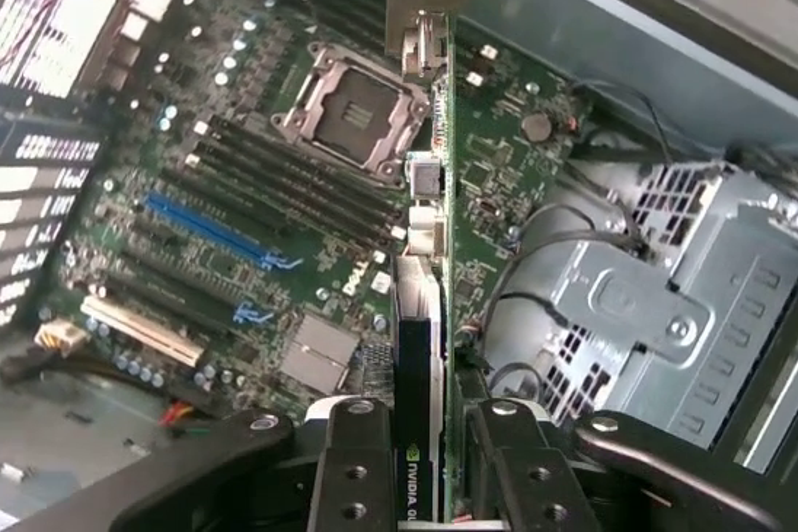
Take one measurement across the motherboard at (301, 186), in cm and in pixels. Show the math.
Physical span ≈ 28.9 cm
Edge pixels: (113, 105), (499, 272)
Span in pixels = √((499 − 113)² + (272 − 105)²) = 421 px
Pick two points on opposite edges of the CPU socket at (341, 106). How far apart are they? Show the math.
Physical span ≈ 8.3 cm
Edge pixels: (302, 88), (412, 140)
Span in pixels = √((412 − 302)² + (140 − 88)²) = 122 px
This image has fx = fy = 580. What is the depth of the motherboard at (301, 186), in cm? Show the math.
Distance = focal length × physical span / span in pixels = 580 × 28.9 / 421 = 39.8 cm
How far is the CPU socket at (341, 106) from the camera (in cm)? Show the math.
Distance = focal length × physical span / span in pixels = 580 × 8.3 / 122 = 39.5 cm
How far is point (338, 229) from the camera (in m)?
0.396
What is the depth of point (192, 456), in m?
0.087
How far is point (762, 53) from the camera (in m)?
0.251
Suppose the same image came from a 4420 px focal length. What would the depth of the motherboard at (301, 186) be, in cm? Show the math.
Distance = focal length × physical span / span in pixels = 4420 × 28.9 / 421 = 303.4 cm
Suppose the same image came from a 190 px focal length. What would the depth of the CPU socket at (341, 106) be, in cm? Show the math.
Distance = focal length × physical span / span in pixels = 190 × 8.3 / 122 = 12.9 cm
